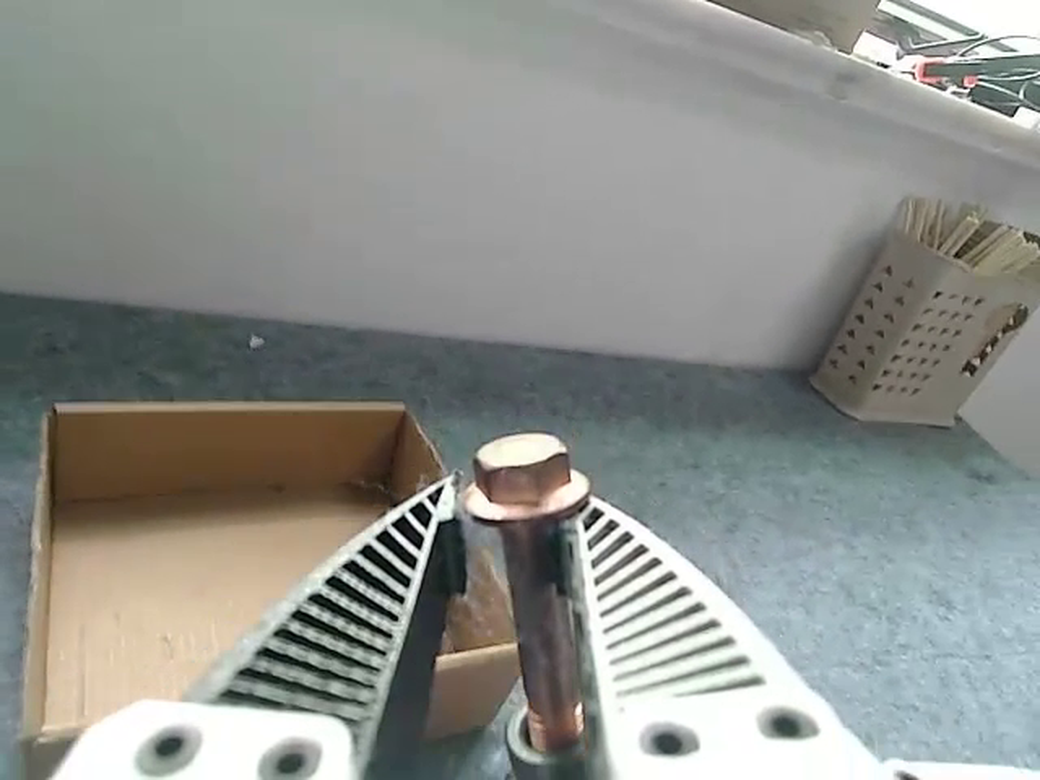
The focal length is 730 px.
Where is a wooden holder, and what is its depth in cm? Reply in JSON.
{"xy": [935, 311], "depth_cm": 61.3}
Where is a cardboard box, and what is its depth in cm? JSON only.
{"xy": [197, 554], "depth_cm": 30.8}
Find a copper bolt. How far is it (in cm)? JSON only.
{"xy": [528, 587], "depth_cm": 12.1}
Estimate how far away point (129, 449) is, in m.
0.308
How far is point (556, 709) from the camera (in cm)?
13.2
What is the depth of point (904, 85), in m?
0.551
